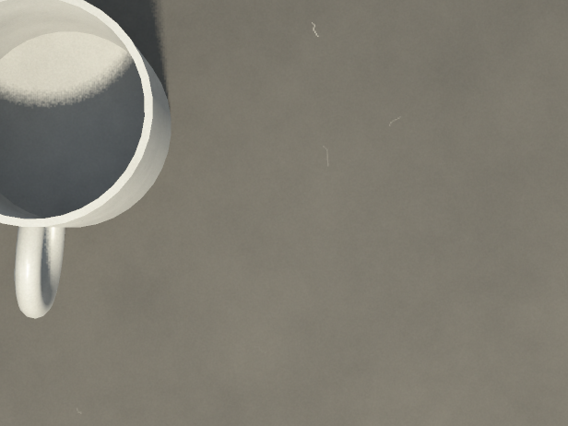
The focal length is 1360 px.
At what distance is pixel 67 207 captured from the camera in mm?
595

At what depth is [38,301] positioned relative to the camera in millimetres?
530

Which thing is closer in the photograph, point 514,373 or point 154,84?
point 154,84

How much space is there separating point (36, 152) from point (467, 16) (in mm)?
200

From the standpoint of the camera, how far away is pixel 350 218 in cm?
60.0

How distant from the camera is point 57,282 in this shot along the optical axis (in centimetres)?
57.0

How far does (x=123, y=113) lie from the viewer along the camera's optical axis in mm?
596

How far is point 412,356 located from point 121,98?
17.2 centimetres

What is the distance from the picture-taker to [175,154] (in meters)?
0.600

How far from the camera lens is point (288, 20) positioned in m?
0.601

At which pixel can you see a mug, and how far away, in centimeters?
(41, 124), 59.6 centimeters

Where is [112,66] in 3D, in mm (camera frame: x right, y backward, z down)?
(-75, -596, -64)

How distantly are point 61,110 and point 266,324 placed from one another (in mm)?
130

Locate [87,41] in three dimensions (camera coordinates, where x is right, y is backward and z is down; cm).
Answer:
(-8.6, -59.6, -7.5)

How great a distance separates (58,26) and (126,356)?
0.480 ft

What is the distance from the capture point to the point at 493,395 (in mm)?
600
